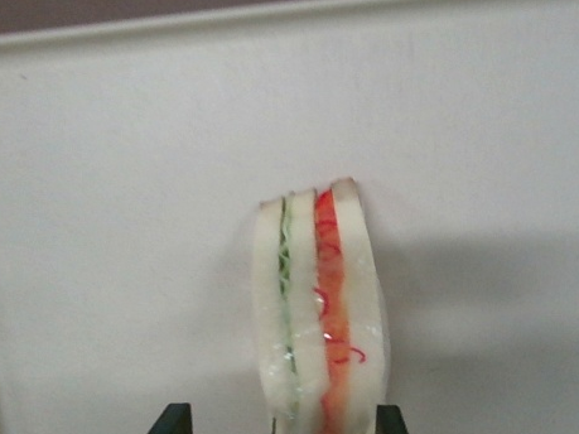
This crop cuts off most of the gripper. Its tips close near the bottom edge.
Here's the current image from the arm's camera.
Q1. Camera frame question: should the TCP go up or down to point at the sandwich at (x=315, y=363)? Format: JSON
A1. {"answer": "up"}

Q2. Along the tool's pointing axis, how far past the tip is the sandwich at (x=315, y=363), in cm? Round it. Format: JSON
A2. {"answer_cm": 2}

